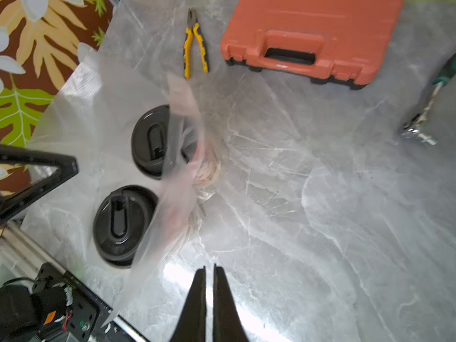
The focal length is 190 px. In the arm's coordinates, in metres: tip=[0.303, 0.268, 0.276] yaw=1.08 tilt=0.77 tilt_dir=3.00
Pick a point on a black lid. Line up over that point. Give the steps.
Black lid: at (126, 209)
Going straight down, the gripper lands at: (252, 240)
Gap right in the image ≈ -0.121 m
Gap up in the image ≈ 0.039 m
Image right, in the arm's axes = (cos(yaw), sin(yaw)) = (cos(1.08), sin(1.08)) = (0.471, 0.882)
Image up, in the arm's axes = (-sin(yaw), cos(yaw)) = (-0.882, 0.471)
Move = gap right × image right + gap up × image up = -0.121 × (0.471, 0.882) + 0.039 × (-0.882, 0.471) = (-0.091, -0.088) m
Target = tip + move = (0.303, 0.268) + (-0.091, -0.088) = (0.212, 0.180) m
Length of the move = √((-0.091)² + (-0.088)²) = 0.127 m
Lined up to begin with (within 0.02 m)? 0.127 ≥ 0.02, so no
